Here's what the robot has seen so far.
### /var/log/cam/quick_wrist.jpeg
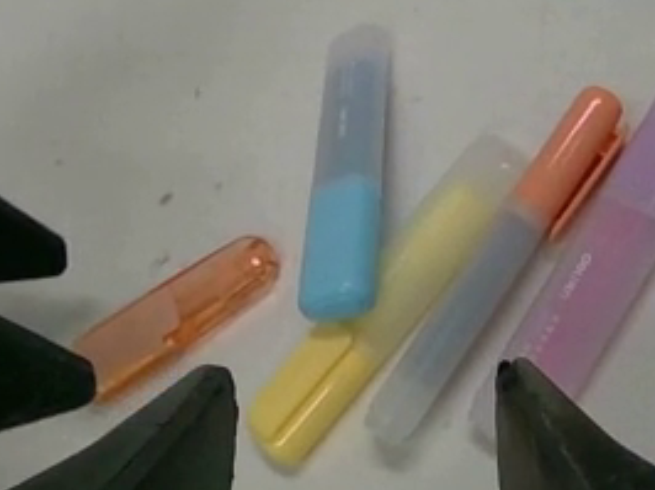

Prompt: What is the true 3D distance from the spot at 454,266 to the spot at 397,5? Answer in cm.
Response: 11.5

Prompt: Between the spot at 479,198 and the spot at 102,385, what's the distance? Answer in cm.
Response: 14.6

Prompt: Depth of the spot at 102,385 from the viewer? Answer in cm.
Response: 34.1

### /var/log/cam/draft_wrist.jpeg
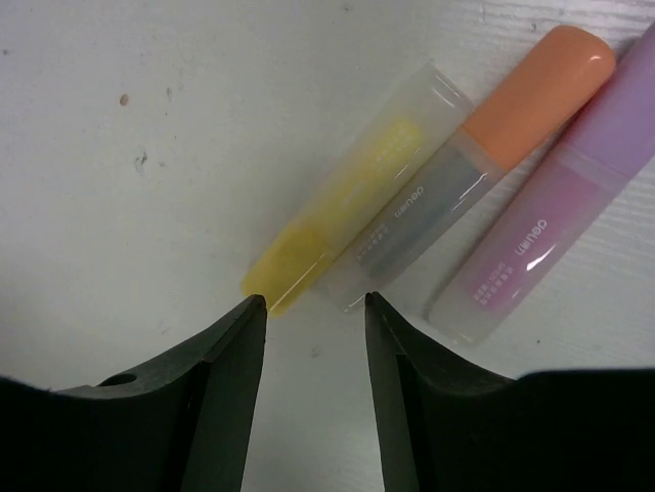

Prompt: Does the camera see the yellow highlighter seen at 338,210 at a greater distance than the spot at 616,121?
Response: Yep

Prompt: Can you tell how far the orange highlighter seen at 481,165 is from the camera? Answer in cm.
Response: 13.0

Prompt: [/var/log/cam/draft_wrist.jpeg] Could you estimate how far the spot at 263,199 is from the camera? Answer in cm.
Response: 17.4

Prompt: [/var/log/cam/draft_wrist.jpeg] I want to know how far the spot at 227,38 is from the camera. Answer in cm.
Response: 15.8

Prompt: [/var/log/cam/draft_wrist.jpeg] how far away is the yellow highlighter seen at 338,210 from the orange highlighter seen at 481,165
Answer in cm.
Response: 5.3

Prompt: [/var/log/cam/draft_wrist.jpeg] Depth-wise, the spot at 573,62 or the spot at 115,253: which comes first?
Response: spot at 573,62

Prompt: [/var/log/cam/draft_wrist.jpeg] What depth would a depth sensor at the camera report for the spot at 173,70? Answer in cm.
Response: 16.9

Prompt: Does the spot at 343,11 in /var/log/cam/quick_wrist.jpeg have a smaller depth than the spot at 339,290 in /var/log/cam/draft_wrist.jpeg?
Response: Nope

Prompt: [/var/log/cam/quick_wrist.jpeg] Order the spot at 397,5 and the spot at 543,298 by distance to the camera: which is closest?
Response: spot at 543,298

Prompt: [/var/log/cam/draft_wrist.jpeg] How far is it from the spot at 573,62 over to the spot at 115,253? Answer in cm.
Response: 21.2

